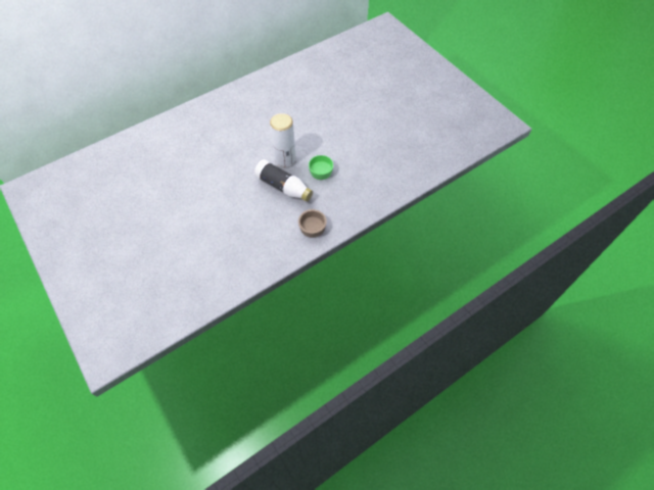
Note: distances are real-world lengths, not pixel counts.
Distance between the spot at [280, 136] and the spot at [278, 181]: 102 mm
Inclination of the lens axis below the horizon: 59°
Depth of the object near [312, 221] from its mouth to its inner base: 20 mm
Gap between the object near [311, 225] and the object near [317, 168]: 101 mm
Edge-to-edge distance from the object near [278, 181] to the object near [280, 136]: 20 mm
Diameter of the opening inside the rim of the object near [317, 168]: 57 mm
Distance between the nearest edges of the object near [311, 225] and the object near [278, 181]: 29 mm
